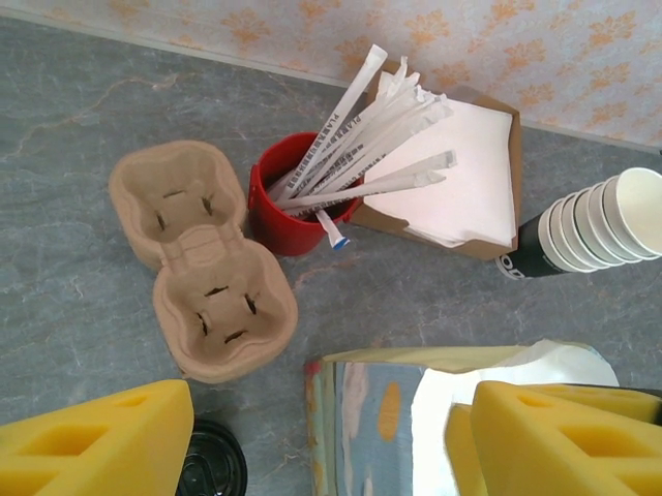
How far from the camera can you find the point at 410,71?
555 millimetres

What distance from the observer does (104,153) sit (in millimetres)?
445

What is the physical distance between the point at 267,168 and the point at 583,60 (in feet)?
1.517

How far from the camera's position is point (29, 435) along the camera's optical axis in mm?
66

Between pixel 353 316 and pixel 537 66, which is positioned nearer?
pixel 353 316

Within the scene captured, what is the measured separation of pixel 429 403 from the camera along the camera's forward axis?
189 millimetres

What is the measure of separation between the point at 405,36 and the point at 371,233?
0.824 feet

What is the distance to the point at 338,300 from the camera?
473 millimetres

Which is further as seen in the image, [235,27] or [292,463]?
[235,27]

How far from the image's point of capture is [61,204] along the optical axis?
1.372 feet

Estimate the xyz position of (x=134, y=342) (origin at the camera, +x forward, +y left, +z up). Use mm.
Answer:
(403, 190, -93)

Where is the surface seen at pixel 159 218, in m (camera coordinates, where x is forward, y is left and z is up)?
(0.382, 0.157, 0.029)

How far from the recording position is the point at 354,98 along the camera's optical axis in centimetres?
35.9

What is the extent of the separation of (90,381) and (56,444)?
371 millimetres

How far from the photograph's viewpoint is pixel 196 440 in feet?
1.153

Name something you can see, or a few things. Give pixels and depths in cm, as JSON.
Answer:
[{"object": "brown pulp cup carrier", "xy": [202, 274], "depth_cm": 34.6}]

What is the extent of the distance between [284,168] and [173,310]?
0.187 m

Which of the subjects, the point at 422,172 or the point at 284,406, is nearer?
the point at 422,172
